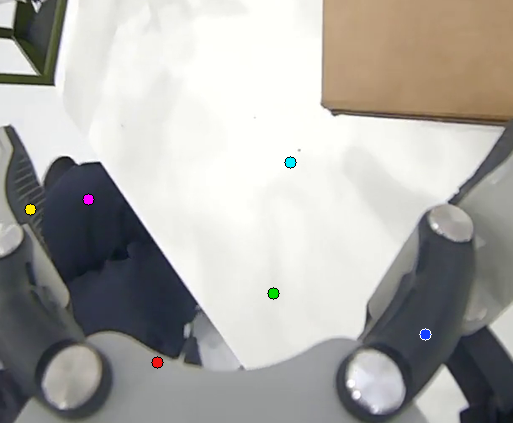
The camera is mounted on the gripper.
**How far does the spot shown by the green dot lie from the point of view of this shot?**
It's roughly 31.5 centimetres from the lens.

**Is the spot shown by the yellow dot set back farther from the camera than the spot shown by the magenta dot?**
no

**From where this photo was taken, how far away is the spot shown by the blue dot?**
About 6.8 centimetres from the camera.

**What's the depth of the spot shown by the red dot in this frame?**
Maybe 6.9 centimetres.

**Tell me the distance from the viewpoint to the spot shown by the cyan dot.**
27.6 centimetres or so.

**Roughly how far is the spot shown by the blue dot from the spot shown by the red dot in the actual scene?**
The distance is about 4.2 centimetres.

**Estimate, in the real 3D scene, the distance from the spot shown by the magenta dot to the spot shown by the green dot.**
Looks like 52.1 centimetres.

